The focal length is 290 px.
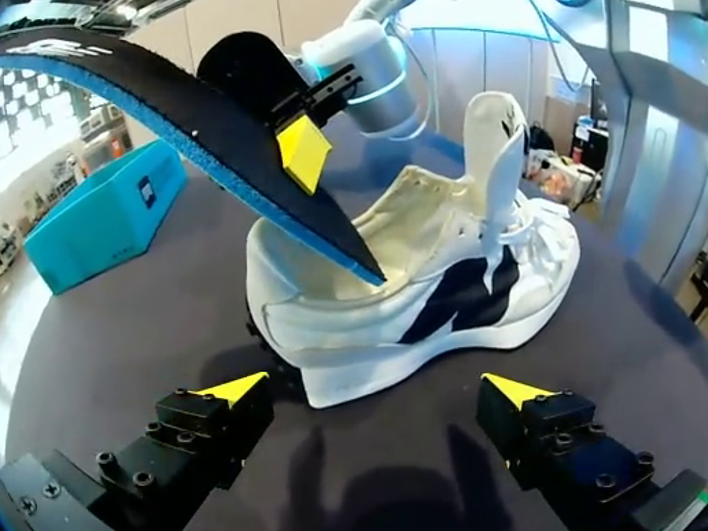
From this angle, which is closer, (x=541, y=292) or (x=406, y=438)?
(x=406, y=438)

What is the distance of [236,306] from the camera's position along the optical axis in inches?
10.85

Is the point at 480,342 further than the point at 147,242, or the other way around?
the point at 147,242

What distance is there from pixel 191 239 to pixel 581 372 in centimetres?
50.6

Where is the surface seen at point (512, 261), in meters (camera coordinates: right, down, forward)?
(0.109, -0.003, 0.179)

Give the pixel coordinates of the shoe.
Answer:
(420,290)

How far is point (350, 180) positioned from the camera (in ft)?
1.54

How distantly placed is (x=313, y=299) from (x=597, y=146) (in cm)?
262.0

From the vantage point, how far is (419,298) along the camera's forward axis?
15.1cm

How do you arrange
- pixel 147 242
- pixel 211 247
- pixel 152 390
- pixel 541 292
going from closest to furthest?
pixel 541 292 → pixel 152 390 → pixel 211 247 → pixel 147 242

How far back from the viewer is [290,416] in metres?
0.18

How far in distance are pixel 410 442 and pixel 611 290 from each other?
257 mm

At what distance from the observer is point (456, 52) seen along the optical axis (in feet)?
5.64

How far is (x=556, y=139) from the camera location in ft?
6.86

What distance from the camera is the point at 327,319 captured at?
0.15 metres

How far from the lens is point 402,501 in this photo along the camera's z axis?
0.13 meters

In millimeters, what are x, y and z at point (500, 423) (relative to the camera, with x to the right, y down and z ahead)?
(52, 58, 84)

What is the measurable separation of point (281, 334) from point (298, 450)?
8.5 cm
